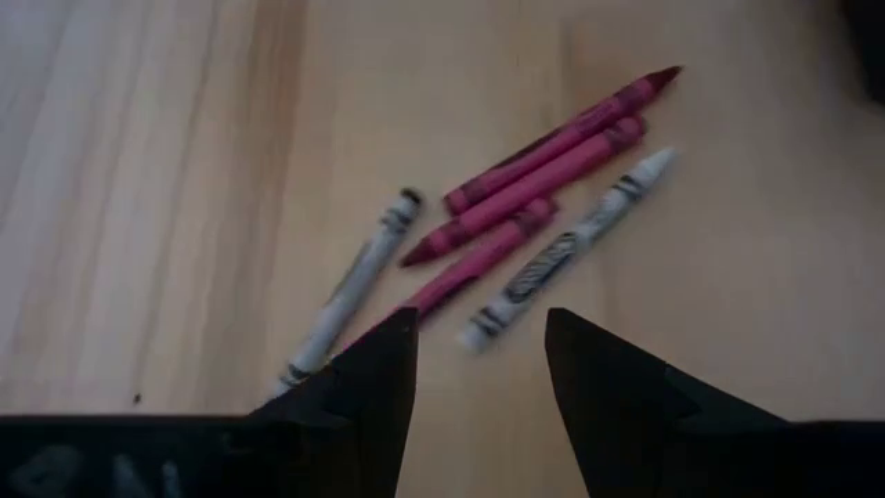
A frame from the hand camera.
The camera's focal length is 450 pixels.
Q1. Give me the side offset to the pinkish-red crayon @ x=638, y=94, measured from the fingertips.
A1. 5 centimetres right

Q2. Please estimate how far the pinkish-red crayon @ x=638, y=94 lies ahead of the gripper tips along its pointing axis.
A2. 6 centimetres

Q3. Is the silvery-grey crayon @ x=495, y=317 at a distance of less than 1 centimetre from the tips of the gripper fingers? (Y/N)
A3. N

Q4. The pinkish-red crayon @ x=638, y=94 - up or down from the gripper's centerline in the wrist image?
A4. Up

